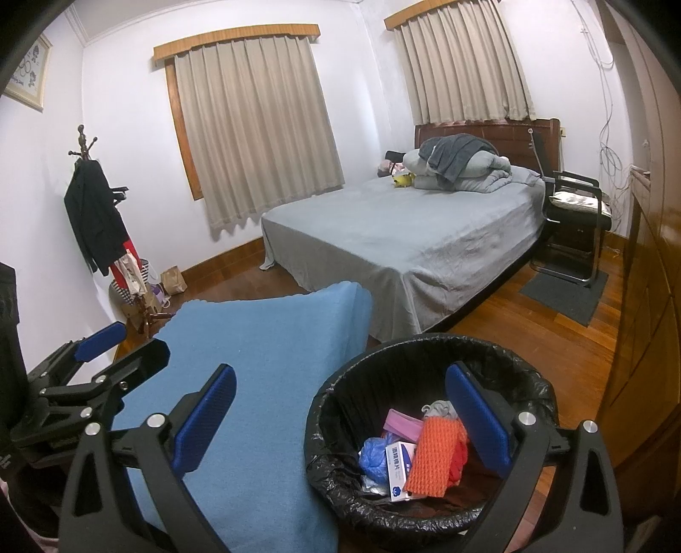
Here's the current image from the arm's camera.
What depth does the camera see pixel <119, 275> at? Reply in plain English.
1.34 m, roughly.
checking depth order, pixel <345, 98> or the trash bin located at <430, 349> nearer the camera? Reply in plain English.
I'd say the trash bin located at <430, 349>.
What's the distance to pixel <412, 95> from the camera position? Reply in plain English.
2.38 m.
